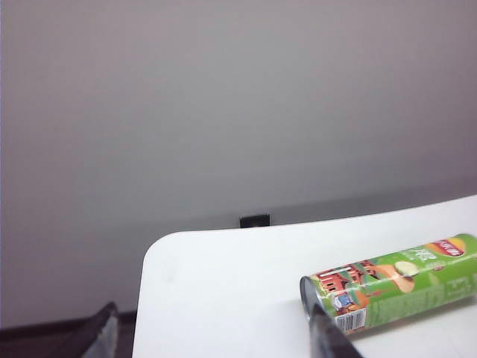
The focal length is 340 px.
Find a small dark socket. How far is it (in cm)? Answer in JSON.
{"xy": [255, 221], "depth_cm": 95.8}
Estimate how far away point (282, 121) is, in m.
0.788
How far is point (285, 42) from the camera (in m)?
0.687
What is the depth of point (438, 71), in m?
0.767
